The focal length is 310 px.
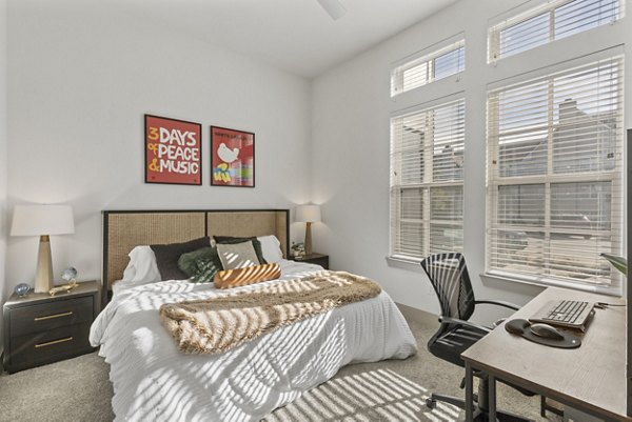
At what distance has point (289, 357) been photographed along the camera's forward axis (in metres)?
1.94

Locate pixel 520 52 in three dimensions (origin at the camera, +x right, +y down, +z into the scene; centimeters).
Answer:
(169, -131, 252)

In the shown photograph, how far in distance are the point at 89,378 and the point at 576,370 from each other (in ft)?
9.56

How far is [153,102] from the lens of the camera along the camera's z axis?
3.24m

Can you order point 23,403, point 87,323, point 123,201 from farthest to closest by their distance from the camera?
point 123,201 → point 87,323 → point 23,403

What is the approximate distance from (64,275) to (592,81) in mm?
4398

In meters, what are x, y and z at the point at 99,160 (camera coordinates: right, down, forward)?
(-2.11, -0.49, 2.98)

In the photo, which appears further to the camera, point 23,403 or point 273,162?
point 273,162

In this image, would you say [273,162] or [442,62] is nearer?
[442,62]

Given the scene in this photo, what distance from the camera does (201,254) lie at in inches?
115

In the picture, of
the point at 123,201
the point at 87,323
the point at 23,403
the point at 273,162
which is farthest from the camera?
the point at 273,162

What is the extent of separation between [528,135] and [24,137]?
4.22 m

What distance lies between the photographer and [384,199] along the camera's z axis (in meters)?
3.58

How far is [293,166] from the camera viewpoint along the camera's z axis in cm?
441

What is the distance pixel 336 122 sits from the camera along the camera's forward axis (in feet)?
13.8

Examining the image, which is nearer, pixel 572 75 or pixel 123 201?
pixel 572 75

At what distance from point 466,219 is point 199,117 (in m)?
3.06

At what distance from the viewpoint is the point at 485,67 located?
8.91ft

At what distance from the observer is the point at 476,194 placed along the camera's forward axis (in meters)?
2.77

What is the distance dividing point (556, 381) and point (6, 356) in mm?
3370

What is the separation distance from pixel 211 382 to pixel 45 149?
102 inches

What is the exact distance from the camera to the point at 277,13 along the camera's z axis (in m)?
3.04

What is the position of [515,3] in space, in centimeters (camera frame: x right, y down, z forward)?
(164, -171, 252)
